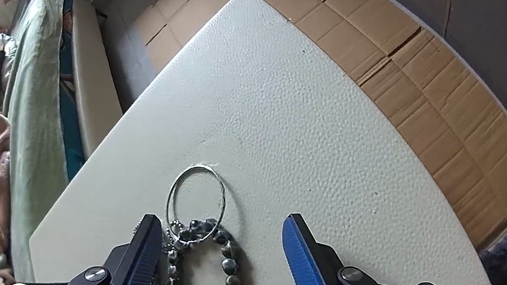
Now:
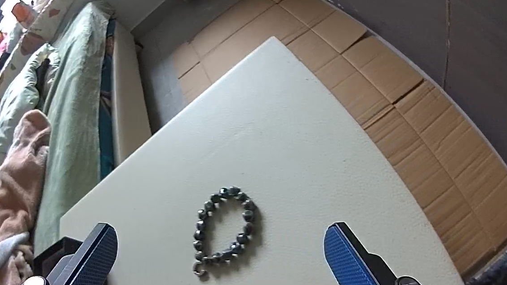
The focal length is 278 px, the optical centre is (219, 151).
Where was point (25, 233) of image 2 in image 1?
[1, 256]
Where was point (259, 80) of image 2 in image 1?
[231, 54]
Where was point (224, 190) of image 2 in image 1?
[196, 229]
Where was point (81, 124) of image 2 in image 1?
[40, 119]
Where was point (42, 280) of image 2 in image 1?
on the gripper
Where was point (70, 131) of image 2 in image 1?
[28, 130]
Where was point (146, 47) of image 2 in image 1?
[110, 17]
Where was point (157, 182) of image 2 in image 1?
[114, 206]
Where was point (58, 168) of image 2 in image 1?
[20, 177]
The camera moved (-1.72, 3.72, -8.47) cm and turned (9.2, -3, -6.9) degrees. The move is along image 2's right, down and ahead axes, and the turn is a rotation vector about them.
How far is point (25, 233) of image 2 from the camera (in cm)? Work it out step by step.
Same point in image 1: (1, 256)
Lens distortion: too large to triangulate
Estimated depth ≈ 44.3 cm
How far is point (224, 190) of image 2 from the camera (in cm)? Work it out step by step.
Same point in image 1: (196, 229)
Lens distortion: small
Without the rotation = (196, 229) rotated by (-9.2, 3, 6.9) degrees = (197, 277)
Parallax in y = 277 - 190 = 87 px
Pixels from centre = 277 - 151 = 126 px
Depth = (focal length × move down - pixels from centre × move ahead) / parallax = (278 × 3.72 - 126 × (-8.47)) / 87 = (1034.16 - (-1067.22)) / 87 = 2101.38 / 87 = 24.2 cm
